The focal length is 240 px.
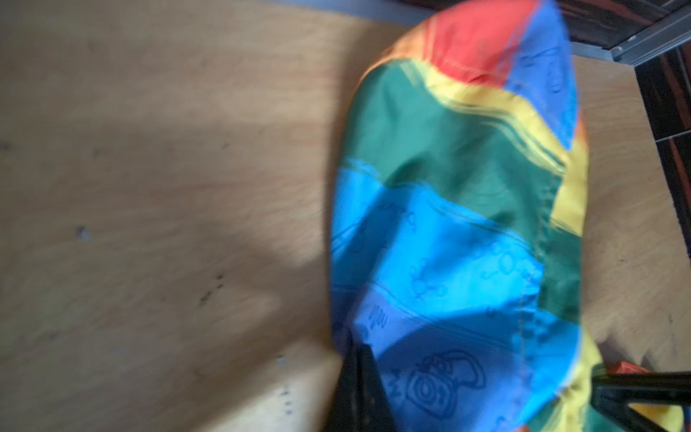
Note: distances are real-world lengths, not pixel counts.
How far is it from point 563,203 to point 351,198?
151 millimetres

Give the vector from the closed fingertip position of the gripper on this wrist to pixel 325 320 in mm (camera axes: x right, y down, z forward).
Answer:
(-12, -6, 18)

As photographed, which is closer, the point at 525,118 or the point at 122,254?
the point at 122,254

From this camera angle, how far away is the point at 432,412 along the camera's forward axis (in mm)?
99

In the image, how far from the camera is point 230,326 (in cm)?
9.7

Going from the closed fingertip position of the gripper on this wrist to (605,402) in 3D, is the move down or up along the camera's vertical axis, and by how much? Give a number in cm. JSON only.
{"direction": "down", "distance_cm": 6.8}

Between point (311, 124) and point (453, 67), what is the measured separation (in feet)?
0.270

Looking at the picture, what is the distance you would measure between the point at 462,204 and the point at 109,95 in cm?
15.5

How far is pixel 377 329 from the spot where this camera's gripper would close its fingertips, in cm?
1.5

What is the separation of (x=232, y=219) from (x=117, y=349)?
0.055 m

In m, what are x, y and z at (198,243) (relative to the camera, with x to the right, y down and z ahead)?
(-0.061, 0.010, 0.096)

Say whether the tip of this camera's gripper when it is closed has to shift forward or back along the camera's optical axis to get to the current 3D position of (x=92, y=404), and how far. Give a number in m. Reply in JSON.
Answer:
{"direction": "back", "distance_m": 0.017}

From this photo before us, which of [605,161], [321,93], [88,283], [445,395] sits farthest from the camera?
[605,161]

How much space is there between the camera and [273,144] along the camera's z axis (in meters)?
0.114

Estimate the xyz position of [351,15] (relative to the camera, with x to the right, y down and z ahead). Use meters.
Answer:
(0.000, -0.110, 0.140)

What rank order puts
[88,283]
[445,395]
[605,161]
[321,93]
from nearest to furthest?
[88,283] → [445,395] → [321,93] → [605,161]

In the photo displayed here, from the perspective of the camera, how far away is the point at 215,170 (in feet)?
0.337

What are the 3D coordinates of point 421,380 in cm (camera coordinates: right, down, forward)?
(3.0, 6.5, 10.3)

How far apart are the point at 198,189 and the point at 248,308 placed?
5.0cm

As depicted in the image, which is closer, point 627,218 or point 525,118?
point 525,118

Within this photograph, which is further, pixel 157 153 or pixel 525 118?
pixel 525 118

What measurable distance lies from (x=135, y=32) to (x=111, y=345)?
0.112 m

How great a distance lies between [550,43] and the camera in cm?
14.3

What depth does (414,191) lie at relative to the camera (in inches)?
4.57

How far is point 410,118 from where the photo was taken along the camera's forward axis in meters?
0.122

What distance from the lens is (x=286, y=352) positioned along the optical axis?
104mm

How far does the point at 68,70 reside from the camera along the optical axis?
0.285 ft
